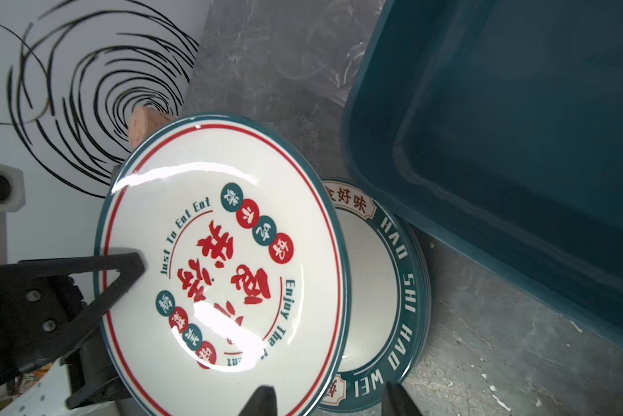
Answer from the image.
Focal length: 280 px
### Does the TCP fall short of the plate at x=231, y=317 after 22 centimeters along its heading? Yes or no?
no

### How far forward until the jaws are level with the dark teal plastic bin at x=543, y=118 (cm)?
14.6 centimeters

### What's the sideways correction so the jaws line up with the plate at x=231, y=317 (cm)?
6.3 centimeters left

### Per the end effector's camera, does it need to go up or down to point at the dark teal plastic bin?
up

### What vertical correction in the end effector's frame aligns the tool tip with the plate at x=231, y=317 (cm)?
4.5 centimeters down

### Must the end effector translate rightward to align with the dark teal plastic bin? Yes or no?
yes

